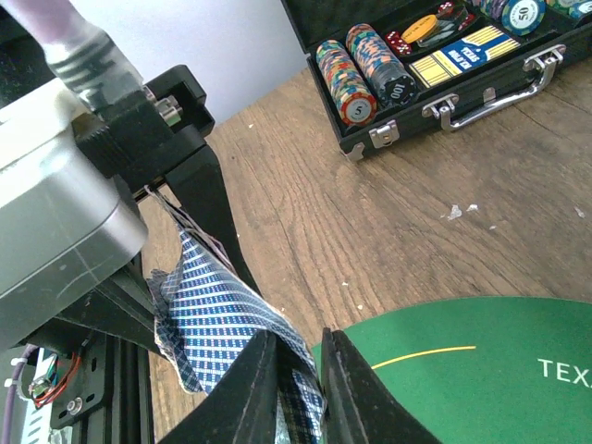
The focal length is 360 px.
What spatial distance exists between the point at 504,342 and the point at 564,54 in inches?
10.50

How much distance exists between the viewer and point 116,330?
0.427ft

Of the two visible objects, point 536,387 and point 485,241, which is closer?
point 536,387

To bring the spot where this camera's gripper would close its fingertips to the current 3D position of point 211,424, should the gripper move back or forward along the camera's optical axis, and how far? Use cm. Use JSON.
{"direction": "back", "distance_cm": 4.1}

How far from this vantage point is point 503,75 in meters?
0.33

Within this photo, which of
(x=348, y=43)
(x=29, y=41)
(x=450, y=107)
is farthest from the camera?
(x=348, y=43)

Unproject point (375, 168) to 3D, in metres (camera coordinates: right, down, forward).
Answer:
(0.085, -0.056, 0.378)

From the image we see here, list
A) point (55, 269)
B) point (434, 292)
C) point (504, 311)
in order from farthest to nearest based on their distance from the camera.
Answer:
point (434, 292), point (504, 311), point (55, 269)

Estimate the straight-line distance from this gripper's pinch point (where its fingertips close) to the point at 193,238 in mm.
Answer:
56

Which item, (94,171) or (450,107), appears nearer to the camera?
(94,171)

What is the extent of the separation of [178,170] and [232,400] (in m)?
0.09

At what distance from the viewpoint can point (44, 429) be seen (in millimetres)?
370

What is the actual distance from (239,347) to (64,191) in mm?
68

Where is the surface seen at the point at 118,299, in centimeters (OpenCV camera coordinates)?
(-6.2, 2.7, 12.7)

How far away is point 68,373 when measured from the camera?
380mm

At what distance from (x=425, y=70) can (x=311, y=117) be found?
15.1 centimetres

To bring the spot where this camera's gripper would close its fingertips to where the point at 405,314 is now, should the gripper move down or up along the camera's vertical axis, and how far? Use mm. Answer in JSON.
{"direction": "down", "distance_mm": 37}

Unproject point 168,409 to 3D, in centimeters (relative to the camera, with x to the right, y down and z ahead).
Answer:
(-11.4, 17.0, 32.5)

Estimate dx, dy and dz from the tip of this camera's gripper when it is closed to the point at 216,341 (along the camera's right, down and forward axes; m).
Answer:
(-0.026, 0.004, 0.019)

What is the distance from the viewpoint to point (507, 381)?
22.9 cm

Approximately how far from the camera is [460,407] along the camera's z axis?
23.3cm

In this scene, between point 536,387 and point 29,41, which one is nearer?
point 29,41

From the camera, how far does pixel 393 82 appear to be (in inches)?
14.59

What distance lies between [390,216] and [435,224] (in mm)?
41

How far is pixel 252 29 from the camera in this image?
545 mm

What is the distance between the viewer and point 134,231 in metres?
0.07

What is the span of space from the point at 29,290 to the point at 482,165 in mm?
348
